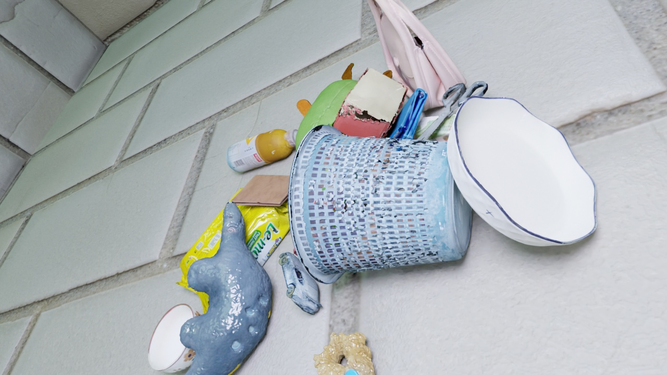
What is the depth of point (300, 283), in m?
0.73
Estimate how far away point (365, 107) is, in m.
0.75
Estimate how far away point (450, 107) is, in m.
0.72
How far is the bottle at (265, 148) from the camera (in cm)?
104.8
